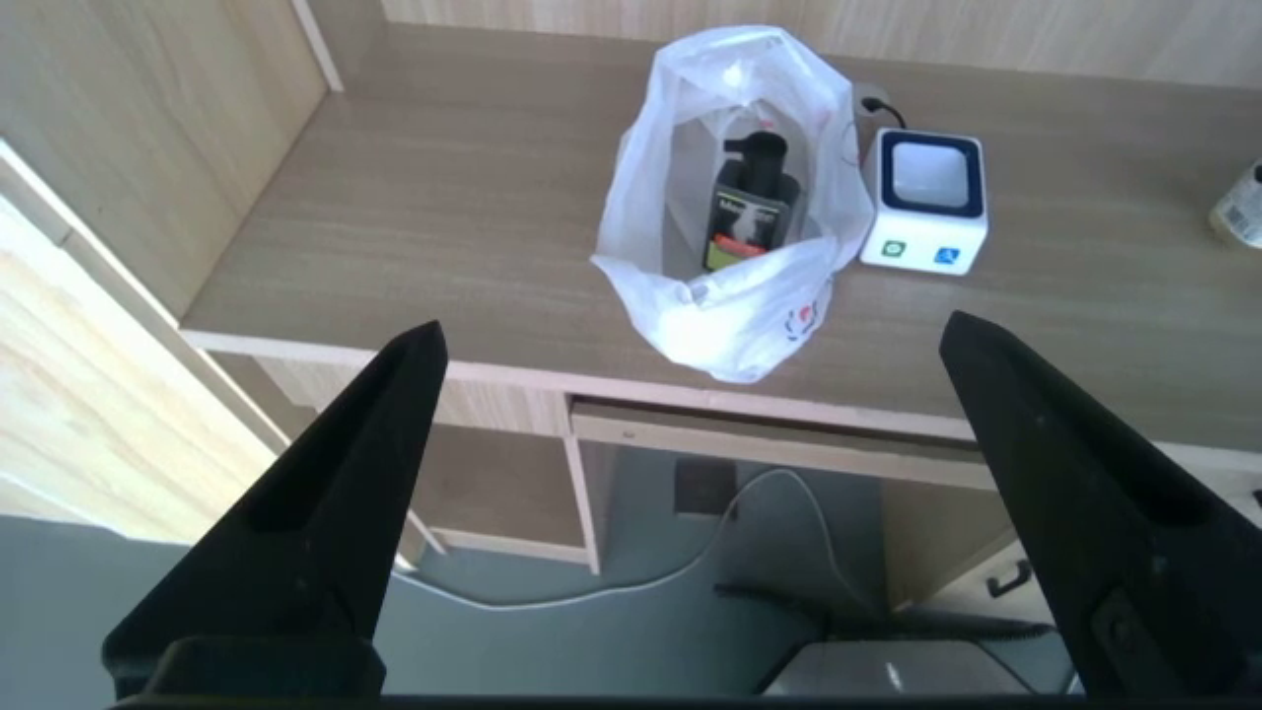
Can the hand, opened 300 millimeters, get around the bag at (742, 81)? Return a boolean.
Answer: true
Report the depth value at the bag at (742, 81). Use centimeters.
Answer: 63.2
